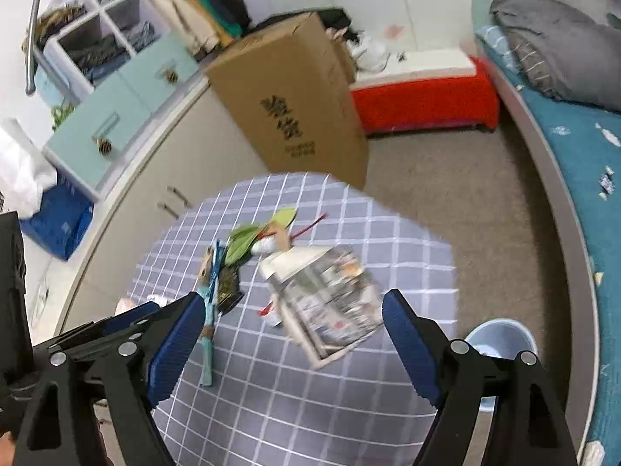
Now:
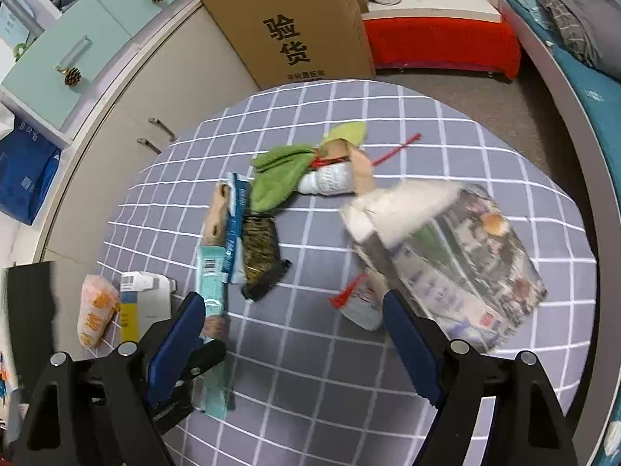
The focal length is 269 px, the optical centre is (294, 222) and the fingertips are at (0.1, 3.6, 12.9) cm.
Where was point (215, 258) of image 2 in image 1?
[203, 289]
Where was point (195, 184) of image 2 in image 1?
[196, 245]
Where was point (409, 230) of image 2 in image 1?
[293, 273]
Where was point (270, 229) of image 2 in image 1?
[235, 273]
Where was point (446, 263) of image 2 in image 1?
[316, 292]
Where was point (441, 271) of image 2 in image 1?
[313, 296]
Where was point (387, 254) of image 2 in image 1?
[281, 286]
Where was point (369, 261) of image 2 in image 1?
[274, 290]
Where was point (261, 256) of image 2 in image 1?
[226, 288]
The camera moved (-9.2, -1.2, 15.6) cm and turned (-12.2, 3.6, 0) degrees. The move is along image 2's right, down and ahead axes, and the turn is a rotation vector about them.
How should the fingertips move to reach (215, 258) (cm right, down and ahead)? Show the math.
In image 1: (203, 289)
Lens distortion: too large to triangulate
Depth by eye ≈ 22.9 cm
Right of the camera ≈ -7.0 cm
Down from the camera ≈ 3.2 cm
Offset = (right, down, depth) - fingertips = (-7.0, 3.2, 22.9) - (0.1, 3.6, 12.9) = (-7.1, -0.4, 10.0) cm
If I closed now, would that point be between the fingertips? no
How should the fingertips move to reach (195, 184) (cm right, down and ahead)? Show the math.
In image 1: (196, 245)
Lens distortion: too large to triangulate
Depth by eye ≈ 30.6 cm
Right of the camera ≈ -12.0 cm
Down from the camera ≈ -4.6 cm
Offset = (right, down, depth) - fingertips = (-12.0, -4.6, 30.6) - (0.1, 3.6, 12.9) = (-12.1, -8.2, 17.7) cm
If I closed now, would that point be between the fingertips? no
